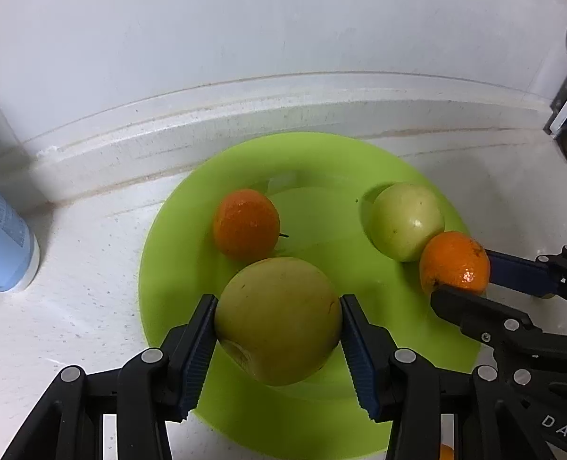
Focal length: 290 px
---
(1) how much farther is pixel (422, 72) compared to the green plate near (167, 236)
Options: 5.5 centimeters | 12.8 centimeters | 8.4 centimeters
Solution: 5.5 centimeters
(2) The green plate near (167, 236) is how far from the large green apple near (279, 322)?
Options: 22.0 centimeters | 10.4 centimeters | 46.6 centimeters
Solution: 10.4 centimeters
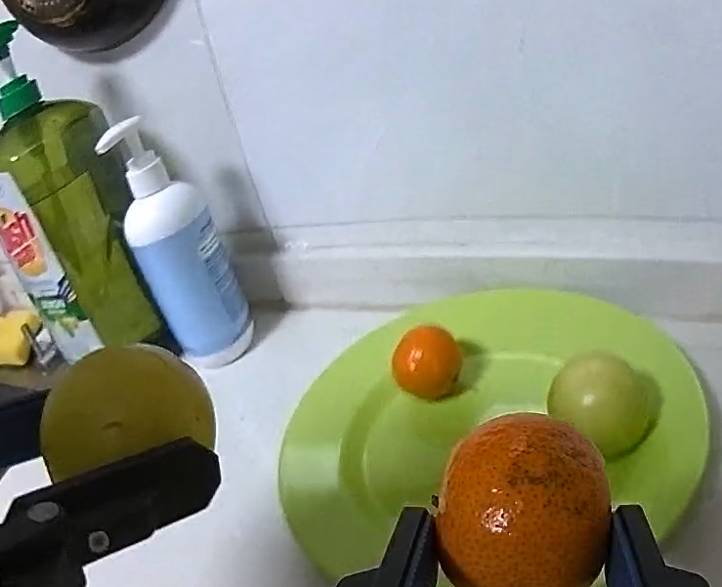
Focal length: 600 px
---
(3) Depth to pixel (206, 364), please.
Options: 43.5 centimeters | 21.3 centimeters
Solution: 43.5 centimeters
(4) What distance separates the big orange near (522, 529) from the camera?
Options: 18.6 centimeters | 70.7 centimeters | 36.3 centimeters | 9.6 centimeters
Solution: 9.6 centimeters
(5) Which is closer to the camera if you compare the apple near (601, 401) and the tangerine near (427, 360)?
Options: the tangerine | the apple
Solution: the apple
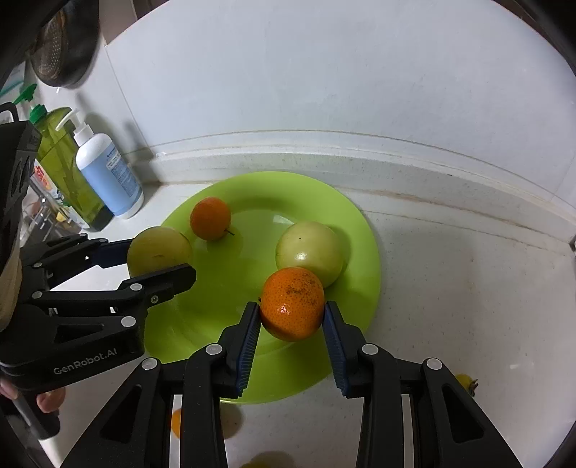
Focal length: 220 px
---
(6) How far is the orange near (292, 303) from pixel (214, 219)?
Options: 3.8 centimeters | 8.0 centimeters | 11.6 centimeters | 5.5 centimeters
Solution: 11.6 centimeters
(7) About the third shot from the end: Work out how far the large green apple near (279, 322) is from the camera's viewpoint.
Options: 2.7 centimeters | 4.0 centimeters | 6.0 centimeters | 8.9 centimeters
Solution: 8.9 centimeters
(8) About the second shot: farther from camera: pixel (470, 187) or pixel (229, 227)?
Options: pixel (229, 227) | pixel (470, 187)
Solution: pixel (229, 227)
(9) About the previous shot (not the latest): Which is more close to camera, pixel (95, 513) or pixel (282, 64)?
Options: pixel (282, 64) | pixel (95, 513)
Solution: pixel (95, 513)
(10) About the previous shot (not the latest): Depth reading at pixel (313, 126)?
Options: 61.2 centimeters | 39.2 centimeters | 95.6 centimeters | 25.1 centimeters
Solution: 39.2 centimeters
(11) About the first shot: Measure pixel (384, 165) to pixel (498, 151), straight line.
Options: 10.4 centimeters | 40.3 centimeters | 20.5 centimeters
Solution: 20.5 centimeters
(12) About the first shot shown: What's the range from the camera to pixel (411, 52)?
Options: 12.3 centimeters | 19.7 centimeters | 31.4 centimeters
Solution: 19.7 centimeters
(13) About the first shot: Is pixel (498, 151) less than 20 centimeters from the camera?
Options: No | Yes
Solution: No
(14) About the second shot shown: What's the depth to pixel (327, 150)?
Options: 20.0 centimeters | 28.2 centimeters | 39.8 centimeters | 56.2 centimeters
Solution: 39.8 centimeters
